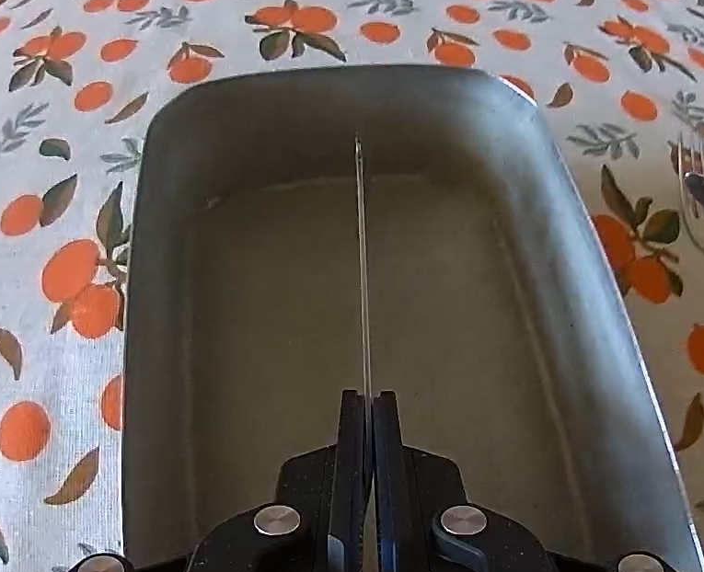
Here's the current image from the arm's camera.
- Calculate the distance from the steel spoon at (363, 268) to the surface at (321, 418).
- Best guess: 5.4 cm.
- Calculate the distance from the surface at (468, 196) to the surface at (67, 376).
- Best guess: 16.0 cm.
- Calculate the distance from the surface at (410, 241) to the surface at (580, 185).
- Best guess: 8.3 cm.
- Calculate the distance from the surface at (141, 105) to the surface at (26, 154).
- Best guess: 5.9 cm.
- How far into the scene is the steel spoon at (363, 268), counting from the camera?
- Roughly 19.3 cm from the viewpoint.
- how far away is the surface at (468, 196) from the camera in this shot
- The surface at (468, 196) sits about 21.2 cm away.
